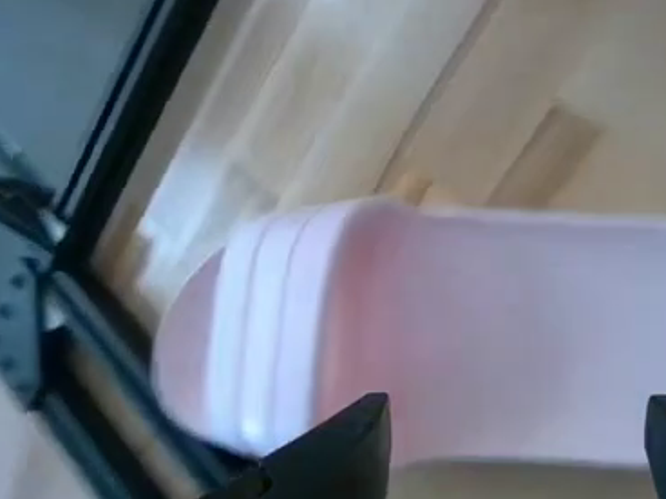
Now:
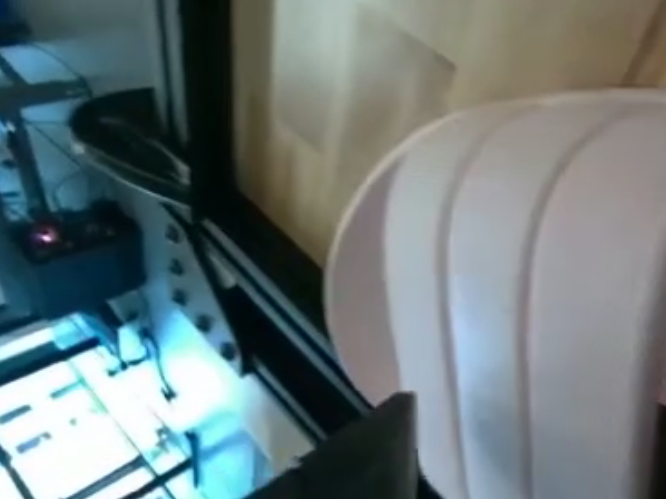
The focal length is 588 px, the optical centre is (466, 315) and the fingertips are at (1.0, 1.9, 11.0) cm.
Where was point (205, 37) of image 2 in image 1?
[114, 158]
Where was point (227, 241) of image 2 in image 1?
[73, 287]
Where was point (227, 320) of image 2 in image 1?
[40, 355]
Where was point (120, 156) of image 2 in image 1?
[6, 207]
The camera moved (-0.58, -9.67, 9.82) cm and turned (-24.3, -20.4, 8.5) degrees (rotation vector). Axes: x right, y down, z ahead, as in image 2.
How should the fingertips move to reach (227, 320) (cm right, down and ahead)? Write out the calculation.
In image 1: (40, 355)
Lens distortion: small
Corrected for the turn = (40, 355) rotated by (24.3, 20.4, -8.5) degrees = (285, 152)
Parallax in y = 152 − 320 = -168 px
Pixels from centre = 152 − 315 = -163 px
Depth = (focal length × move down − pixels from centre × move ahead) / parallax = (588 × (-9.67) − (-163) × 9.82) / (-168) = (-5685.96 − (-1600.66)) / (-168) = -4085.3 / (-168) = 24.3 cm
Right of the camera = (x − centre x) × depth / focal length = (227 − 466) × 24.3 / 588 = -9.9 cm
Down from the camera = (y − centre y) × depth / focal length = (320 − 315) × 24.3 / 588 = 0.2 cm
Offset = (right, down, depth) − fingertips = (-9.9, 0.2, 24.3) − (1.0, 1.9, 11.0) = (-10.9, -1.7, 13.3) cm
Between the fingers? no
